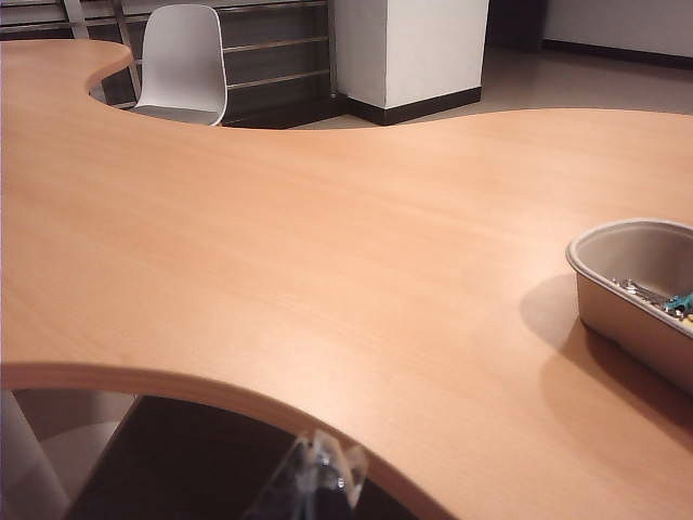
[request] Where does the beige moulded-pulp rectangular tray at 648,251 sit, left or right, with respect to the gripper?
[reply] right
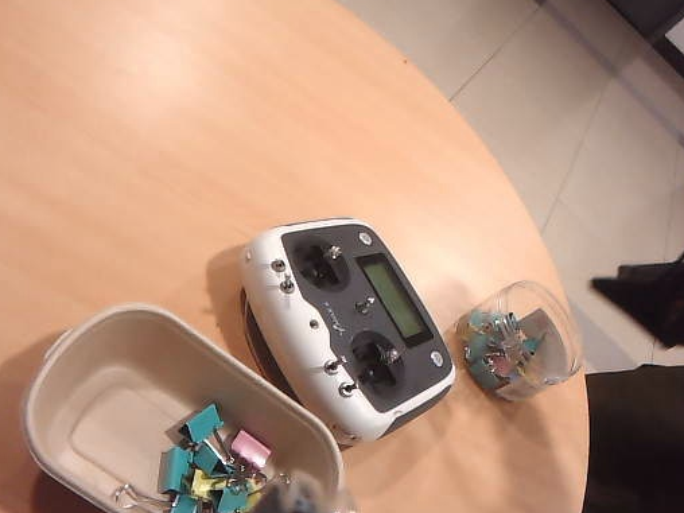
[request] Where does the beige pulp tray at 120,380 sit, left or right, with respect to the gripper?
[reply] left
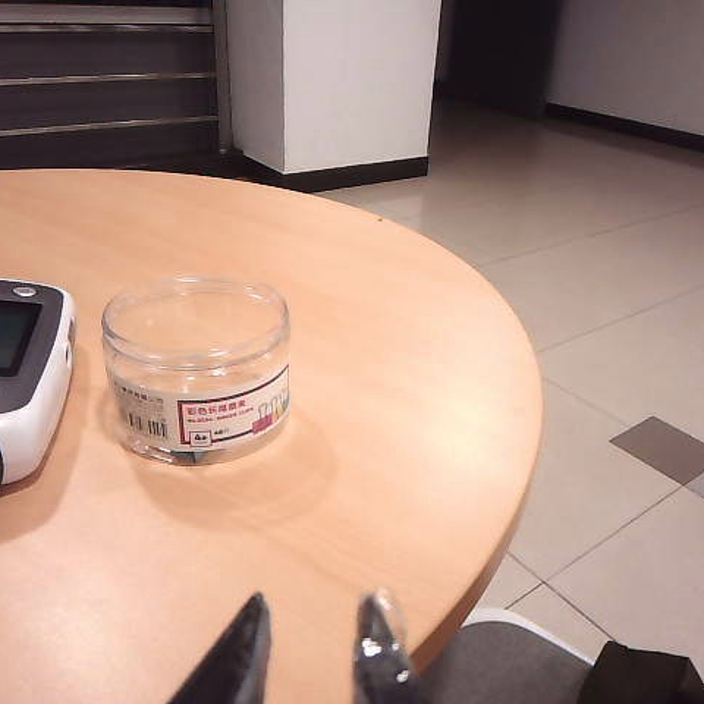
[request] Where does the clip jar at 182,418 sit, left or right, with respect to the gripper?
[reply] left
